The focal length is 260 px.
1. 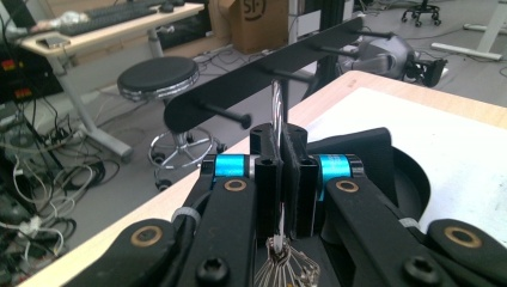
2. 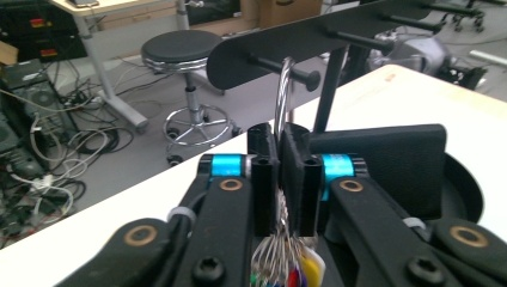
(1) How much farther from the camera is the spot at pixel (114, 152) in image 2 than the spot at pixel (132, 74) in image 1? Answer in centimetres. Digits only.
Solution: 28.6
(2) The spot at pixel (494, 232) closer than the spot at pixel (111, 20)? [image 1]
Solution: Yes
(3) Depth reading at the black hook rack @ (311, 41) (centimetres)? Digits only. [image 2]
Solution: 15.7
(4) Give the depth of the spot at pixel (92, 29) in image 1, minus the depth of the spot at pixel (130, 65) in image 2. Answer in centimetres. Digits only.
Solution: -90.8
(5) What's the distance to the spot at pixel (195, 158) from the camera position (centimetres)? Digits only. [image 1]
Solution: 135.8
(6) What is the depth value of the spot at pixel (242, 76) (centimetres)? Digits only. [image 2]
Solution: 13.4
